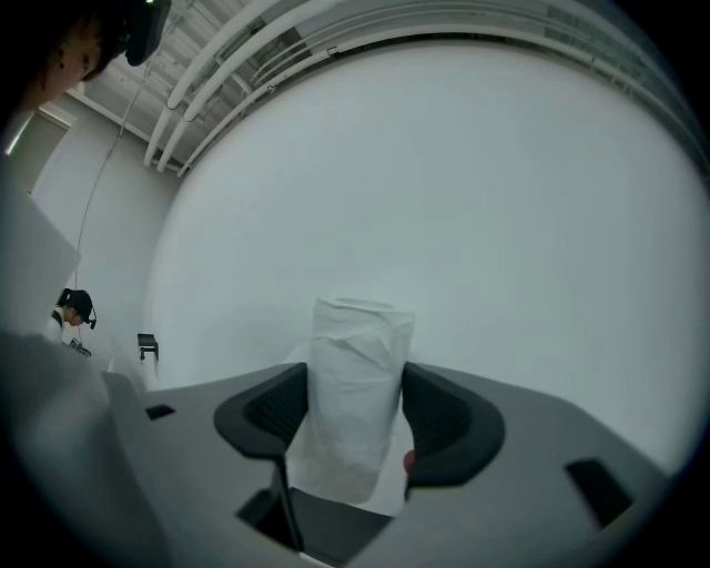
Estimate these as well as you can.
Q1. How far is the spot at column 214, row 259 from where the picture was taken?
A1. Roughly 0.318 m

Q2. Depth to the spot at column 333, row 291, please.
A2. Roughly 0.188 m

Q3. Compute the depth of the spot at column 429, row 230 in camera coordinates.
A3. Roughly 0.162 m

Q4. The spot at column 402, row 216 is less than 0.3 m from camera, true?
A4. Yes

